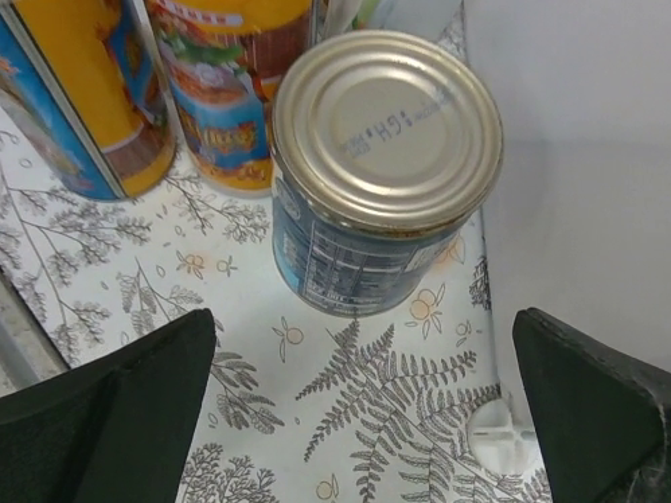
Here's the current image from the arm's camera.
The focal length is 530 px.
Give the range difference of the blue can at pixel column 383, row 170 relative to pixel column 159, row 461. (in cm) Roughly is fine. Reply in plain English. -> The depth of the blue can at pixel column 383, row 170 minus the depth of pixel column 159, row 461 comes out to 6 centimeters.
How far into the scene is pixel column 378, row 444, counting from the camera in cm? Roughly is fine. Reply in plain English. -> The distance between the lens and pixel column 378, row 444 is 25 centimeters.
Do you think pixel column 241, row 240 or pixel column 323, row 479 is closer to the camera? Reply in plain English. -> When pixel column 241, row 240 and pixel column 323, row 479 are compared by distance to the camera, the closer is pixel column 323, row 479.
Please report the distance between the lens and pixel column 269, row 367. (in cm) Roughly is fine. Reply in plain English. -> Pixel column 269, row 367 sits 26 centimeters from the camera.
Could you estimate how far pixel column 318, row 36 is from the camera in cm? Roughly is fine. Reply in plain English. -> The depth of pixel column 318, row 36 is 21 centimeters.
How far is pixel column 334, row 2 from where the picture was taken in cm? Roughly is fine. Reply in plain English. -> From the lens, pixel column 334, row 2 is about 21 centimeters away.
